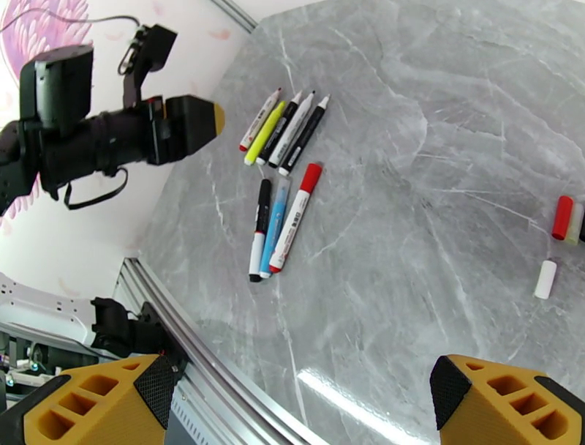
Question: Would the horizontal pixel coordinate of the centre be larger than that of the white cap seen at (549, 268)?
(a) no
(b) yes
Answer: (a) no

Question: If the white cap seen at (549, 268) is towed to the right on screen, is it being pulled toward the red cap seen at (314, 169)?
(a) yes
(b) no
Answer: (b) no

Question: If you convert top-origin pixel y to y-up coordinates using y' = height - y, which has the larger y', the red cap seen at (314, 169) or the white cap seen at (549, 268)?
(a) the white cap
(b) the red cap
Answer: (b) the red cap

